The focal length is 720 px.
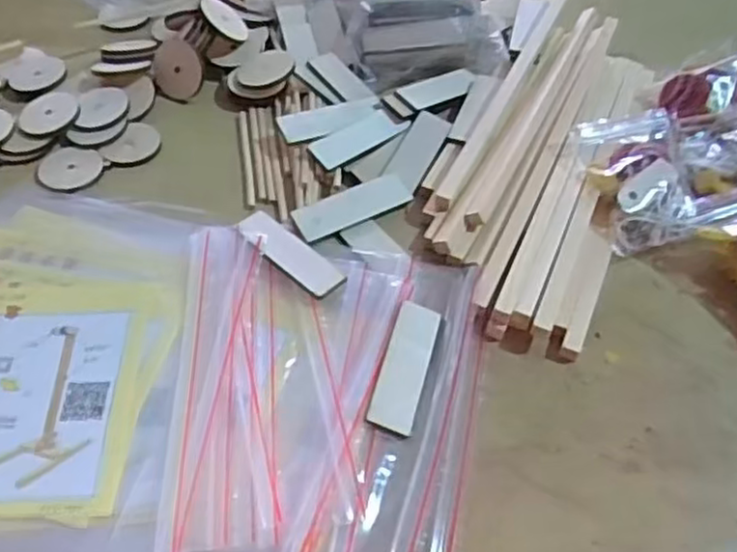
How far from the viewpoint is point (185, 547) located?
1.047ft

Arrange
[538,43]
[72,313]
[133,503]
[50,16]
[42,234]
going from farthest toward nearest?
[50,16] > [538,43] > [42,234] > [72,313] > [133,503]

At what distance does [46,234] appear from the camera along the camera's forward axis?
1.467ft

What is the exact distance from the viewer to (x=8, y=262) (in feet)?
1.398

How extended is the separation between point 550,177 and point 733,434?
183 mm

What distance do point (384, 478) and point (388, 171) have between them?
21.3 cm

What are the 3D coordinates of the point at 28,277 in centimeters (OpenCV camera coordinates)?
(-20.5, 0.1, 42.0)

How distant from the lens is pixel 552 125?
49.6 cm

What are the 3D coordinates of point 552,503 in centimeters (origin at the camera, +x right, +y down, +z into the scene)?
(8.9, 11.0, 35.3)

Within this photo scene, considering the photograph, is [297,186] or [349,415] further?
[297,186]

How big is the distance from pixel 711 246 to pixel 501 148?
0.140 metres

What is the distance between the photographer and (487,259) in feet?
1.418

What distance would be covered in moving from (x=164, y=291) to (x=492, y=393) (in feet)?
0.638

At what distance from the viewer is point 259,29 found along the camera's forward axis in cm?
57.8

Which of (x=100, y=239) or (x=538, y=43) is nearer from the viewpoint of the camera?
(x=100, y=239)

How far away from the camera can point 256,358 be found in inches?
15.23

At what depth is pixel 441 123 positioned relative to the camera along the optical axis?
0.506 meters

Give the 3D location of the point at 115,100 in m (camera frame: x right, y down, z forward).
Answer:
(-0.185, -0.128, 0.512)

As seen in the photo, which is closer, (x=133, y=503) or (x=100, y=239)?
(x=133, y=503)

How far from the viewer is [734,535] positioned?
1.147 ft

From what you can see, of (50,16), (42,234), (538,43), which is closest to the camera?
(42,234)

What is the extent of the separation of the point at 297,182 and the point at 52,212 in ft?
0.534

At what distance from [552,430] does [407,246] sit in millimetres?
141
